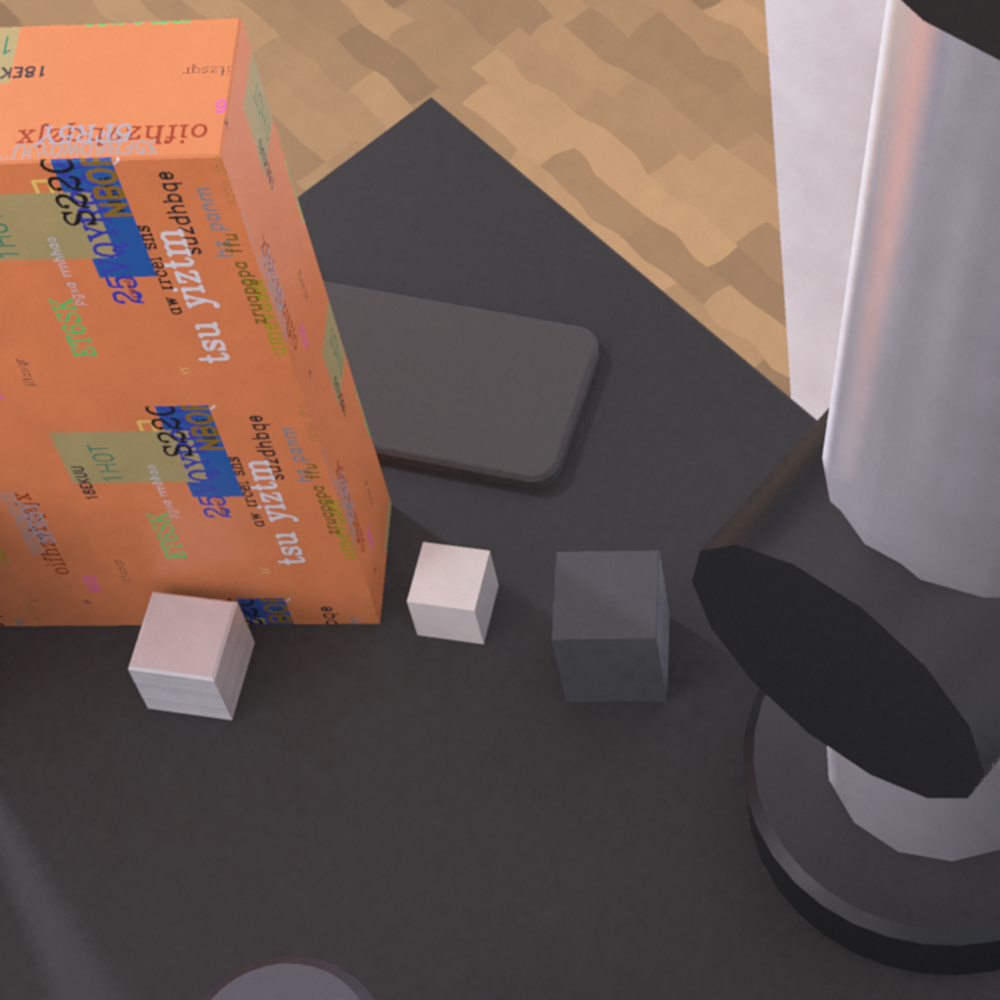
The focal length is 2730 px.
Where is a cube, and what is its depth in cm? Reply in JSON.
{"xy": [192, 655], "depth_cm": 101.3}
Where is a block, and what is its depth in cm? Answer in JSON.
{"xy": [453, 593], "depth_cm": 102.1}
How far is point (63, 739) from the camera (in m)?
1.04
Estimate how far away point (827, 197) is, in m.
1.42
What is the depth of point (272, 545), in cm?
100.2
